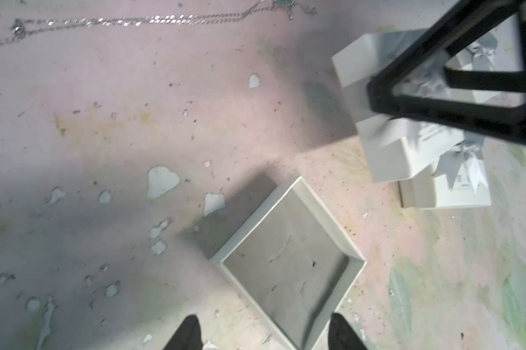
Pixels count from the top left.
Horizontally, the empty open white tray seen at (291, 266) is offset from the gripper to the right.
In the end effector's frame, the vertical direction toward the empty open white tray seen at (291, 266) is down.
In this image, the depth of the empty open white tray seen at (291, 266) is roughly 7 inches.
